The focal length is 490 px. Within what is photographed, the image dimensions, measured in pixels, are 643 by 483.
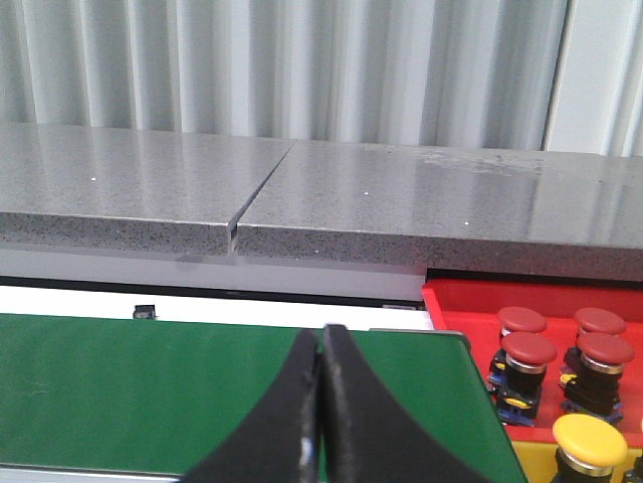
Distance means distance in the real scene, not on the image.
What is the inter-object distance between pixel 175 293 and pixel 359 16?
0.722 m

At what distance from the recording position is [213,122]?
1163 mm

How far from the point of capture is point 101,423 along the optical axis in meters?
0.287

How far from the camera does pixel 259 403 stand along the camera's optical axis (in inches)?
3.18

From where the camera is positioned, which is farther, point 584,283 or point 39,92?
point 39,92

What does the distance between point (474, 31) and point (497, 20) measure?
4.8cm

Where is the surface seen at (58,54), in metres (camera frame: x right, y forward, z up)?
(-0.590, 1.134, 0.397)

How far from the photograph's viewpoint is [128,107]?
1172 mm

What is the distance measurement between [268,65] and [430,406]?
0.954 metres

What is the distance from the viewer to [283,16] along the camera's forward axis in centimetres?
106.3

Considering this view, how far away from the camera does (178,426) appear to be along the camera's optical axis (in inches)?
11.30

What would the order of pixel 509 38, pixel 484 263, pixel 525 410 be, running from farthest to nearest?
1. pixel 509 38
2. pixel 484 263
3. pixel 525 410

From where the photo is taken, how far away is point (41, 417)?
289 mm

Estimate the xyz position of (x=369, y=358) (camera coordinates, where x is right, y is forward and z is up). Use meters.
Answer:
(0.037, 0.357, -0.093)

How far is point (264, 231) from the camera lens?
0.543m

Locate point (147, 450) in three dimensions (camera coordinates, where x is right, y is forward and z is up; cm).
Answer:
(-9.3, 27.0, -11.9)

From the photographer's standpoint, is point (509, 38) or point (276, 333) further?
point (509, 38)

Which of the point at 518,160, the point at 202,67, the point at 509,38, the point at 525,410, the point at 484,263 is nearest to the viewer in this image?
the point at 525,410

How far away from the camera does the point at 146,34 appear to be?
1094 millimetres

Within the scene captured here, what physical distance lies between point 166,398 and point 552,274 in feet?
1.376

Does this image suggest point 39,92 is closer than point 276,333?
No

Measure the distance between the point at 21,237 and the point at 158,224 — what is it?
162 millimetres

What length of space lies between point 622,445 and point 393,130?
36.14 inches
